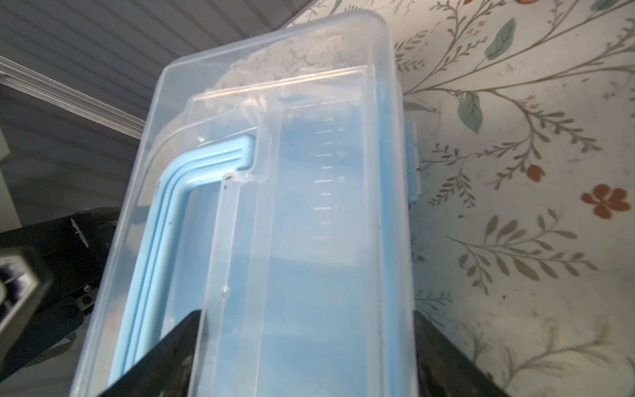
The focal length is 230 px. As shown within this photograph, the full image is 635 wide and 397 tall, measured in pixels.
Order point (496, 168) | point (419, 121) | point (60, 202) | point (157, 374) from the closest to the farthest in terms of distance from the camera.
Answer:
1. point (157, 374)
2. point (496, 168)
3. point (419, 121)
4. point (60, 202)

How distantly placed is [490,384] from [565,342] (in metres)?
0.109

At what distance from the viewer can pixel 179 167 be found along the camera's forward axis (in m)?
0.121

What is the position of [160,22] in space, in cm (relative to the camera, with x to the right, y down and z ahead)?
(-30.5, -32.0, 42.2)

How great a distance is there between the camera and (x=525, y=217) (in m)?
0.149

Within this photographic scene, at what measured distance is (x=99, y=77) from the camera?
555mm

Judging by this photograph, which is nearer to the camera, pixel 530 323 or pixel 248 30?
pixel 530 323

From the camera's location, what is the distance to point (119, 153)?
0.694m

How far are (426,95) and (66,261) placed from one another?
0.981ft

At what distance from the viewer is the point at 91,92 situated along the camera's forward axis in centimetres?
60.7

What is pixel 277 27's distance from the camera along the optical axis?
430 millimetres

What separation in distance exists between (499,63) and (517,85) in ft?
0.075

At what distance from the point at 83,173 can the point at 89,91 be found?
0.218 m

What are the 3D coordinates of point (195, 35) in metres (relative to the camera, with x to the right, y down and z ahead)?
(-0.250, -0.311, 0.448)

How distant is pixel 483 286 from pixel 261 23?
501 millimetres

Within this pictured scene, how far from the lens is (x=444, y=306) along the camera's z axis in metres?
0.162

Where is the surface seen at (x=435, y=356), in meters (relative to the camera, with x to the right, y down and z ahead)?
(0.038, 0.048, 0.077)

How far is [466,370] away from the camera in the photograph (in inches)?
2.66

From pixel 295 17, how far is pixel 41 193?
75.5 cm

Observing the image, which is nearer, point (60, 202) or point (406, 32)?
point (406, 32)

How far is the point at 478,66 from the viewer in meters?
0.186

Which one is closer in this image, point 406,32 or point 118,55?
point 406,32

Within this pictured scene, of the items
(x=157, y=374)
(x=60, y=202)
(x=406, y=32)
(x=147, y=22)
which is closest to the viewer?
(x=157, y=374)
